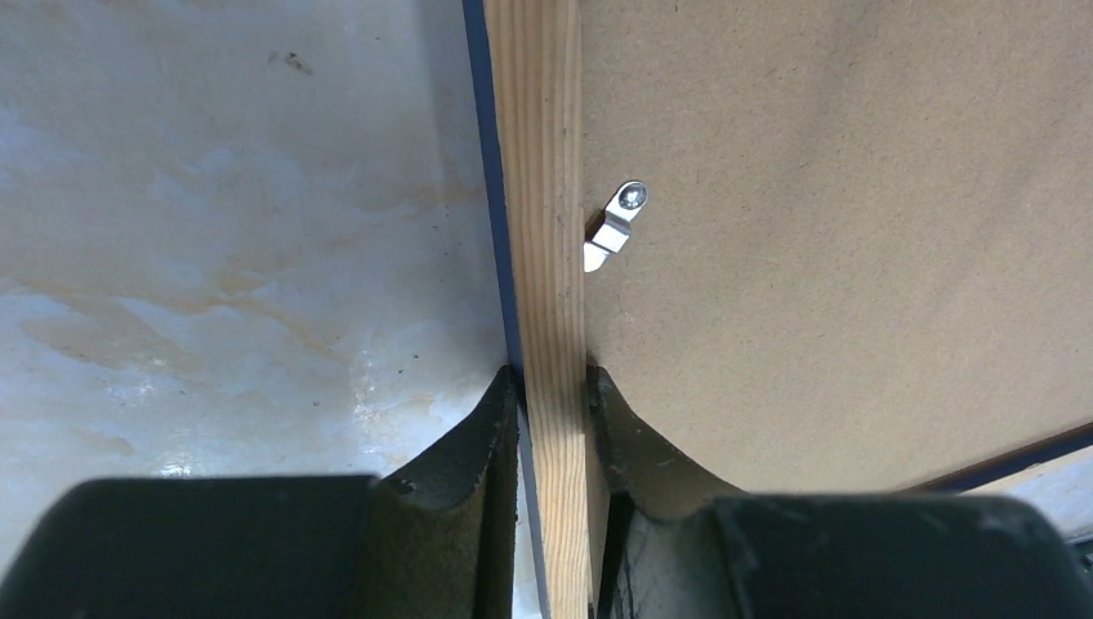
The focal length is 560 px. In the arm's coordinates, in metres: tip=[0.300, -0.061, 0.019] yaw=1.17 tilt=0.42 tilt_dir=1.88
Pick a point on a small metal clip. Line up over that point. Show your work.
Small metal clip: at (605, 244)
Spot straight below the gripper: (555, 381)
Offset right in the picture ≈ 0.012 m
Offset up in the picture ≈ 0.039 m
Picture right, in the arm's axes = (cos(yaw), sin(yaw)) = (cos(1.17), sin(1.17)) = (0.390, 0.921)
Picture up, in the arm's axes = (-sin(yaw), cos(yaw)) = (-0.921, 0.390)
Move = offset right × picture right + offset up × picture up = 0.012 × (0.390, 0.921) + 0.039 × (-0.921, 0.390) = (-0.031, 0.026) m
New position = tip + move = (0.300, -0.061) + (-0.031, 0.026) = (0.269, -0.035) m
Distance to move = √((-0.031)² + 0.026²) = 0.040 m
Lined up to begin with (within 0.02 m)? 0.040 ≥ 0.02, so no
